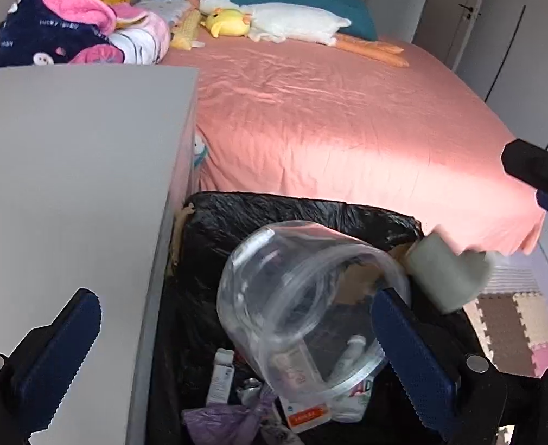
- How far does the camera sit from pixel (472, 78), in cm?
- About 224.6 centimetres from the camera.
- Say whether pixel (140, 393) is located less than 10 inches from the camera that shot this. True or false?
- true
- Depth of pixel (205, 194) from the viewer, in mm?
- About 395 millimetres.
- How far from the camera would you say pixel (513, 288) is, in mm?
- Its depth is about 1328 millimetres.
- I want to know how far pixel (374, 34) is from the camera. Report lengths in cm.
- 171.6 centimetres.
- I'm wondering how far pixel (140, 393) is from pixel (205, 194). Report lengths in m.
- Somewhere around 0.252 metres.
